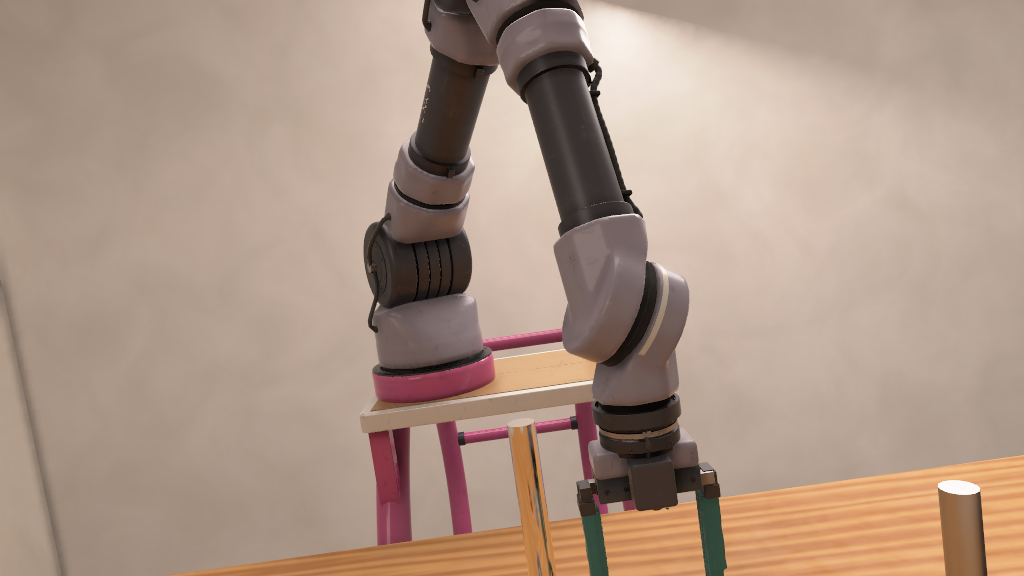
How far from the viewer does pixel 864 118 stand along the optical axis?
2256 mm

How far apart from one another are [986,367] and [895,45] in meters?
1.195

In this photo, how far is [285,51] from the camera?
2222mm

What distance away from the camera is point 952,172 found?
7.461ft

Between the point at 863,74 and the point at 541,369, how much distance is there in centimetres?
193.9

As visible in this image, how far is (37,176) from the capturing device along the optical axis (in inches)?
88.56

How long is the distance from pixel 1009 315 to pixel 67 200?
3365 millimetres

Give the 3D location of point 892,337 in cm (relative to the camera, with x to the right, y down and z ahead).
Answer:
(136.8, 17.8, 232.1)

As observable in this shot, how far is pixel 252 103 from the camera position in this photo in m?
2.235

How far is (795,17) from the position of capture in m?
2.226

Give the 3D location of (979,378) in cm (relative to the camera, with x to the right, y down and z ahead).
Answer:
(169.1, 32.7, 233.5)

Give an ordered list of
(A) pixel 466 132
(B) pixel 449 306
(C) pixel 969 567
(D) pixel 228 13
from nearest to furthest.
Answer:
1. (C) pixel 969 567
2. (A) pixel 466 132
3. (B) pixel 449 306
4. (D) pixel 228 13

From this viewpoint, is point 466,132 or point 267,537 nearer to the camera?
point 466,132

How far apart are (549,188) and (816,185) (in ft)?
3.087

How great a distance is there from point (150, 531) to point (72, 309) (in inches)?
33.45

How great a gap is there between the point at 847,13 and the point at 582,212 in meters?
2.233

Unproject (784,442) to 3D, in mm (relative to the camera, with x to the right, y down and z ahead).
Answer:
(992, 562, 2349)

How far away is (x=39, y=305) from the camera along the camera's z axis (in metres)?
2.286

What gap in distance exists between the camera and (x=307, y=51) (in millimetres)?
2222

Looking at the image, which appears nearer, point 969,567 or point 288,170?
point 969,567

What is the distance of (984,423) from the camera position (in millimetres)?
2349

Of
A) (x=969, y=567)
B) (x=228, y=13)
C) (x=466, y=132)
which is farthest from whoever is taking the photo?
(x=228, y=13)
